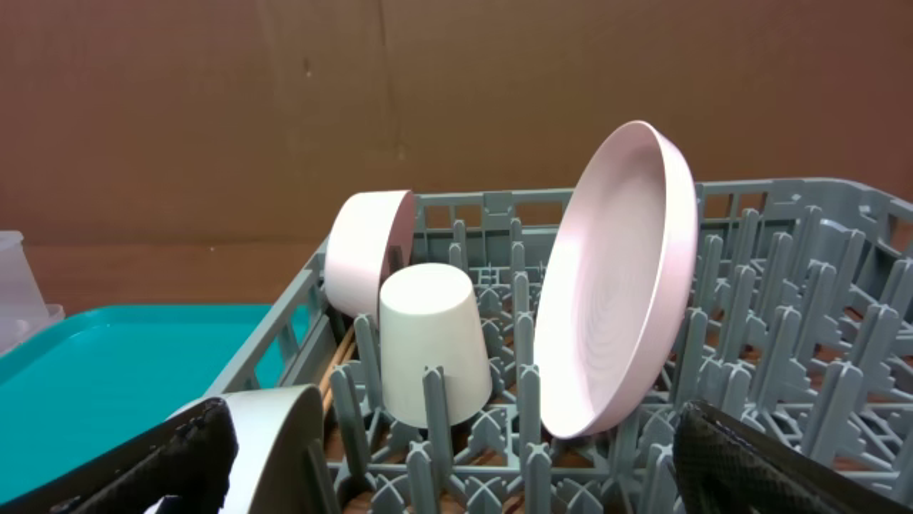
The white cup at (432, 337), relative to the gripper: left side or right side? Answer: Should be left.
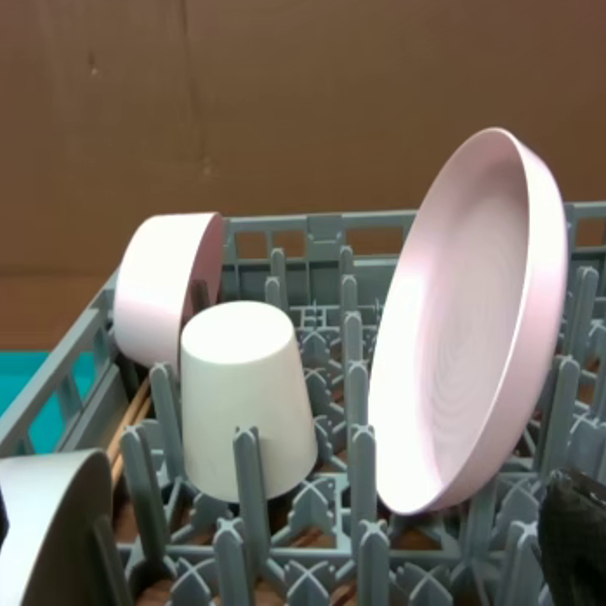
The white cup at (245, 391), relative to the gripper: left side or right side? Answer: Should be left.
